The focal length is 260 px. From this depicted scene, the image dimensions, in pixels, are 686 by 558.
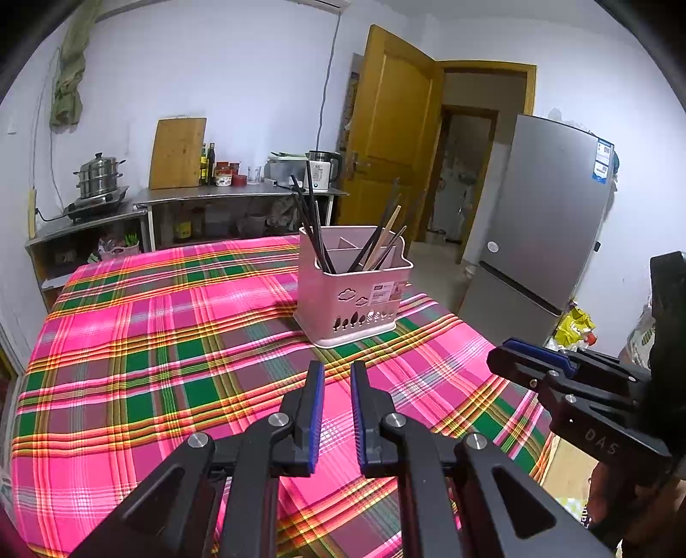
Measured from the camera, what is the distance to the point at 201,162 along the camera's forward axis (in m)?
1.27

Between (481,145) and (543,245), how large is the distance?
277.5cm

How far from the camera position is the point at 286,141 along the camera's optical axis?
60.31 inches

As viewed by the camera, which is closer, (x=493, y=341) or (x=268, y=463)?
(x=268, y=463)

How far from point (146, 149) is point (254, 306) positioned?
1502 mm

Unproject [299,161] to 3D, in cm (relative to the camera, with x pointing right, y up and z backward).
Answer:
(-24.3, 84.1, -142.7)

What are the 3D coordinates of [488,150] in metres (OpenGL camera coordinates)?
(1.696, 1.714, -2.309)

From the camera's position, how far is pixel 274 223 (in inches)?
65.31

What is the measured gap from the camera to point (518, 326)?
99.7cm

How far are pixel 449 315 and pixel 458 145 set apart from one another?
12.075ft

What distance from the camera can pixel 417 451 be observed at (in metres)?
0.06

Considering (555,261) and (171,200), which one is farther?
(171,200)

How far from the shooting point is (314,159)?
1.31m

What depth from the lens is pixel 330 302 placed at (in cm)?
32.4

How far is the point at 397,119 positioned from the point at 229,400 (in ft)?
6.24

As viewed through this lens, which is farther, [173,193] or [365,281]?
[173,193]

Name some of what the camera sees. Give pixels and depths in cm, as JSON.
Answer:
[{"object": "pink utensil holder", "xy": [355, 292], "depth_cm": 33.6}, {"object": "plaid tablecloth", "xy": [172, 344], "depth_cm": 30.4}, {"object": "grey fridge", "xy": [545, 215], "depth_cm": 80.5}]

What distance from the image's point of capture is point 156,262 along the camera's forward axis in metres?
0.49
